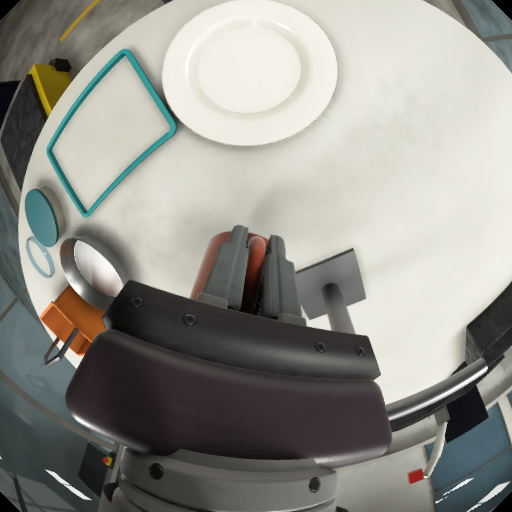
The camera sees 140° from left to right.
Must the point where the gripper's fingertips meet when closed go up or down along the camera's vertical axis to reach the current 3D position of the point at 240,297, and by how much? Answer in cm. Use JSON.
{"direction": "down", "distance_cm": 2.5}

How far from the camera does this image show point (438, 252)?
0.253 m

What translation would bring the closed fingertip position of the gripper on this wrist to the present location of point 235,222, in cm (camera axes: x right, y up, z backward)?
(-2.4, 3.4, -9.6)

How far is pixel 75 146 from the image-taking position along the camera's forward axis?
0.625ft

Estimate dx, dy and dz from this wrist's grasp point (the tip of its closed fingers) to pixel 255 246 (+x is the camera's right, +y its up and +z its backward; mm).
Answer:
(1, -1, 29)

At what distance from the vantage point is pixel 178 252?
277 millimetres

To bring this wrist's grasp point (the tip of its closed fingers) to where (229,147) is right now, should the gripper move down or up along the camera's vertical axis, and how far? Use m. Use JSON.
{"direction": "up", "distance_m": 0.109}

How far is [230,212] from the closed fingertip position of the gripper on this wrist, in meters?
0.104

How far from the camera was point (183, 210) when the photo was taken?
244 mm

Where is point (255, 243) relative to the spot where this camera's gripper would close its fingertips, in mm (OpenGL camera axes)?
(1, 1, 27)

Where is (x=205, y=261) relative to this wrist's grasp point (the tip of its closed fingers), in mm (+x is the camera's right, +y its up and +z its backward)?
(-41, -11, -18)

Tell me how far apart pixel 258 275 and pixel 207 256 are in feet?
0.233

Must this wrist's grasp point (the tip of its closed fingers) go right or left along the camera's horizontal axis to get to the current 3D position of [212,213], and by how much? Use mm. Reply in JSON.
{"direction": "left", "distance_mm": 51}

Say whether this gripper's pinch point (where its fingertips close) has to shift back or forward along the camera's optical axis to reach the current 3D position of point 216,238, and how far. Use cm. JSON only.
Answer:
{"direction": "forward", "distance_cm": 2.5}

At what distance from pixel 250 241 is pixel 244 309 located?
45mm

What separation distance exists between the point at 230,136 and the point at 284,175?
0.072 metres

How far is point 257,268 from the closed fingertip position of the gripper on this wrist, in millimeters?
38

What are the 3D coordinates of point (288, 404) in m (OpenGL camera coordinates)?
(0.008, -0.038, -0.044)

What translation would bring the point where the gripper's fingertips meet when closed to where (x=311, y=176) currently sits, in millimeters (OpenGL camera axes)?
(62, 81, -61)

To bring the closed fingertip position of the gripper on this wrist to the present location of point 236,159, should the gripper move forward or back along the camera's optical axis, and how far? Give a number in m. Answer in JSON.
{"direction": "forward", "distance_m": 0.056}
